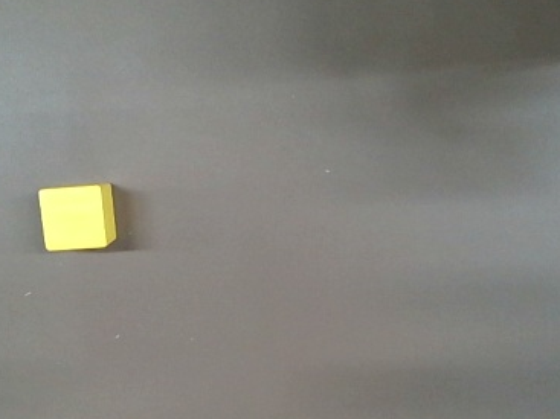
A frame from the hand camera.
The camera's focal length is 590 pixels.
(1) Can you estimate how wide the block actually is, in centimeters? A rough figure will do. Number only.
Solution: 5
